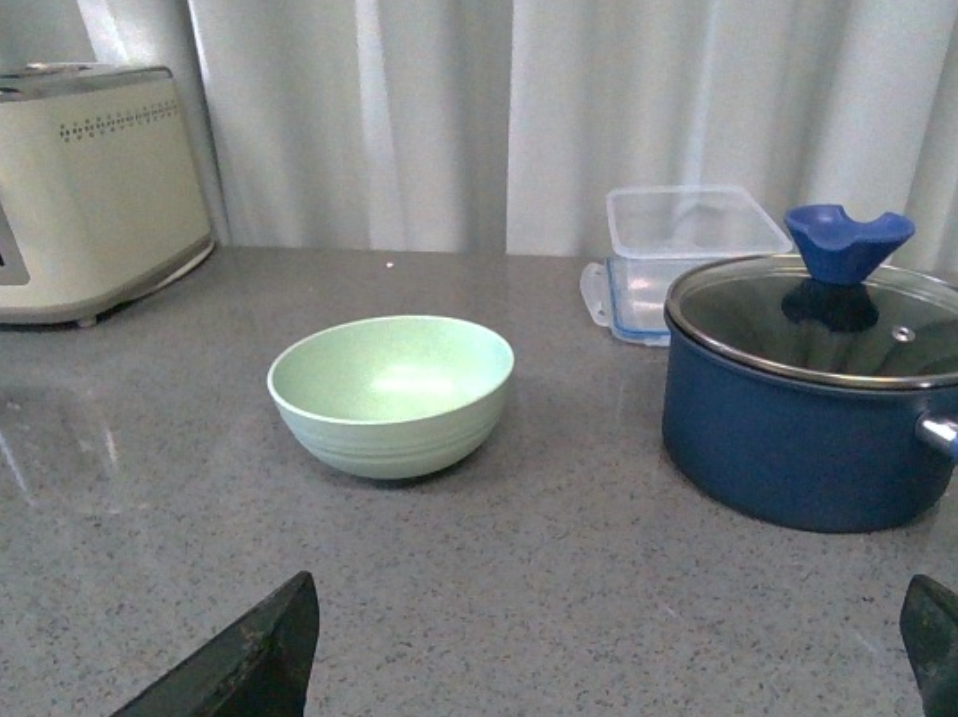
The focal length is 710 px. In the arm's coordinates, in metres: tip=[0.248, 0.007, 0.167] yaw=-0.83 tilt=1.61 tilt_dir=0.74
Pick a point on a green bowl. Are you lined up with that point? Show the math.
Green bowl: pixel (391, 395)
Where the gripper would land if lowered straight down: below the picture
Offset right in the picture ≈ -0.105 m
Offset up in the picture ≈ 0.327 m
Picture right, in the arm's axes = (cos(yaw), sin(yaw)) = (cos(-0.83), sin(-0.83)) = (0.675, -0.738)
Picture up, in the arm's axes = (-sin(yaw), cos(yaw)) = (0.738, 0.675)
Move = offset right × picture right + offset up × picture up = -0.105 × (0.675, -0.738) + 0.327 × (0.738, 0.675) = (0.170, 0.298) m
New position = tip + move = (0.248, 0.007) + (0.170, 0.298) = (0.418, 0.305) m
Length of the move = √(0.170² + 0.298²) = 0.343 m
Lined up (within 0.02 m)? 0.343 ≥ 0.02, so no
